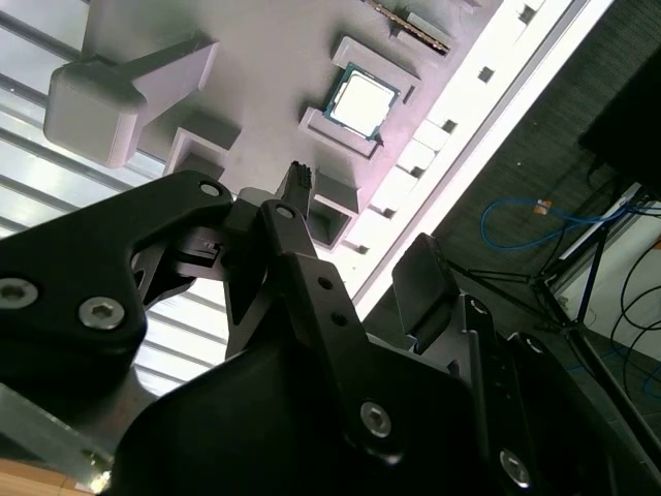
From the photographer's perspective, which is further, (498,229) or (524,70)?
(498,229)

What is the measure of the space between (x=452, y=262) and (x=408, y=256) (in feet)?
3.88

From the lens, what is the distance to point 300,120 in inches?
11.15

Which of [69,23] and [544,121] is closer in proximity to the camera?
[69,23]

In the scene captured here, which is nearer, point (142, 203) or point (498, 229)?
point (142, 203)

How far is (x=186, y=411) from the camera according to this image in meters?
0.06

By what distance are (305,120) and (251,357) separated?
221mm

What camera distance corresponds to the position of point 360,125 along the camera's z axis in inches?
10.66

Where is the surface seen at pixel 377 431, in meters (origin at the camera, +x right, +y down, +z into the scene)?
(0.008, 0.029, 0.064)

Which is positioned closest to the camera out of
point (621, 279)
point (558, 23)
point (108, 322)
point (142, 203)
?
point (108, 322)

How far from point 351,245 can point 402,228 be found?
45 mm

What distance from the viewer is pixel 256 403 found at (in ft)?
0.22

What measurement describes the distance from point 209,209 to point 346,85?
7.25 inches

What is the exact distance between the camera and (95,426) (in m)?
0.06

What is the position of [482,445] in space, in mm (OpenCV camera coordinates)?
(27, 36, 72)

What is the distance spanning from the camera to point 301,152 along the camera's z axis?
296mm

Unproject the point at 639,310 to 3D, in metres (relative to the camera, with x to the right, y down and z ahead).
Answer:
(1.024, 0.217, 1.333)

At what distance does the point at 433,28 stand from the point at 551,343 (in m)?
1.66

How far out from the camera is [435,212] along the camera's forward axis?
1.072ft

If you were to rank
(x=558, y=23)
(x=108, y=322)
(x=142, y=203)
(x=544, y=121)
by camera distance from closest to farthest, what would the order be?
1. (x=108, y=322)
2. (x=142, y=203)
3. (x=558, y=23)
4. (x=544, y=121)

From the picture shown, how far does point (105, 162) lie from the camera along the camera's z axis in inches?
6.02

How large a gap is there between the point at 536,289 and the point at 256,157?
1218mm

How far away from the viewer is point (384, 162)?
0.30m
